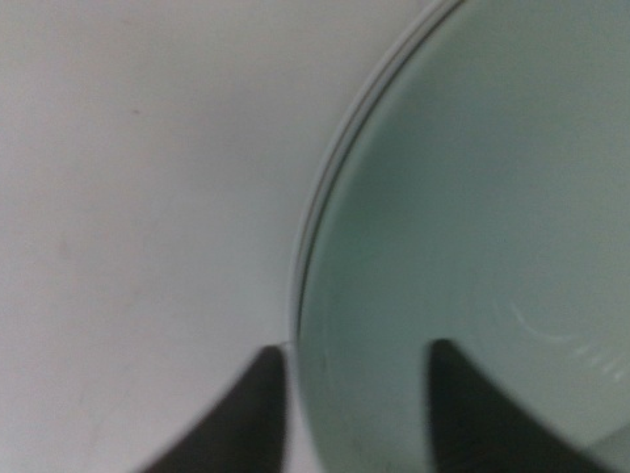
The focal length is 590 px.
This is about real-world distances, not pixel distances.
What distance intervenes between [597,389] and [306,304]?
11.4cm

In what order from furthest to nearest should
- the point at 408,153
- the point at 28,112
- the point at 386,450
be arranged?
the point at 386,450, the point at 408,153, the point at 28,112

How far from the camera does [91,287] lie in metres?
0.141

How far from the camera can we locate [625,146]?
0.557ft

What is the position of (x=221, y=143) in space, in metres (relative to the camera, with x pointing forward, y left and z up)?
(0.138, 0.022, 0.021)

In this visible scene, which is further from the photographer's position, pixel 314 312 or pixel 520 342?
pixel 520 342

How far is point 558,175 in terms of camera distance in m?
0.169

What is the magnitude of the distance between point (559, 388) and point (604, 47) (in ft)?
0.351

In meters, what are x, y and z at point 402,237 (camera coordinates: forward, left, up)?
(0.155, -0.023, 0.000)

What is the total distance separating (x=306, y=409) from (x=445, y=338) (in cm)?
4.5

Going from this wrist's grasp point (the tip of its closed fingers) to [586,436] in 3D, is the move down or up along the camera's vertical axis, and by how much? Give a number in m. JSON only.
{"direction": "down", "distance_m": 0.039}

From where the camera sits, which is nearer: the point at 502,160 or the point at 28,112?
the point at 28,112

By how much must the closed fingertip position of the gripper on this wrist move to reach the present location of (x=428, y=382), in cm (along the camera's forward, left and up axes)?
(-0.6, -1.3, 0.3)

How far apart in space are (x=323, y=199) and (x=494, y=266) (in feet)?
0.188

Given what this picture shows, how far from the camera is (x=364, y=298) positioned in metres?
0.158

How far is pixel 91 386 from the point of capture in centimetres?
15.0

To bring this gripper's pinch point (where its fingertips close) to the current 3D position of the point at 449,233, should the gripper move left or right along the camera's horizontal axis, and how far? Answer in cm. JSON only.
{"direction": "right", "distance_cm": 2.8}

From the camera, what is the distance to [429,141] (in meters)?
0.150

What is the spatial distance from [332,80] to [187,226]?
0.049m

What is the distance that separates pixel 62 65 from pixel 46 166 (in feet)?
0.071

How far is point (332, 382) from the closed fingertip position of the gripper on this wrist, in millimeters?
47

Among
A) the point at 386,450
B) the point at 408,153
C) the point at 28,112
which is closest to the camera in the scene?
the point at 28,112

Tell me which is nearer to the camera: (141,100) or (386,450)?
(141,100)

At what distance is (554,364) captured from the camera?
7.47 inches

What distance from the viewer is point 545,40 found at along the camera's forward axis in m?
0.150

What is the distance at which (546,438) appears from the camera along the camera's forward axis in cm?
8.0

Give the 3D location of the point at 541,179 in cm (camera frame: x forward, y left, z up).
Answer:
(16.8, -6.5, 1.6)
